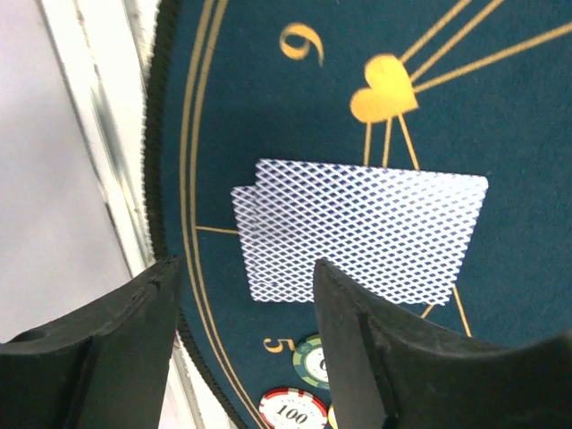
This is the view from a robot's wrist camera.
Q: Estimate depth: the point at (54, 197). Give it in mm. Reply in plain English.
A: Seen from the camera, the point at (54, 197) lies at a depth of 188 millimeters.
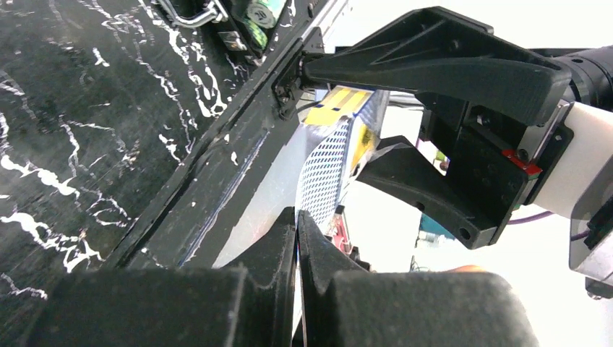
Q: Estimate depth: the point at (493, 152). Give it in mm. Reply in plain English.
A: Seen from the camera, the point at (493, 152) lies at a depth of 169 millimeters.
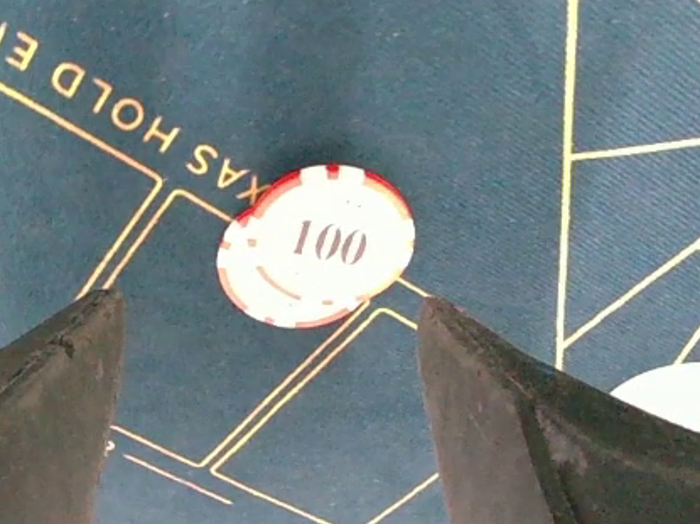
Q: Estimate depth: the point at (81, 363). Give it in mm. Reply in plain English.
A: Seen from the camera, the point at (81, 363) lies at a depth of 118 millimeters.
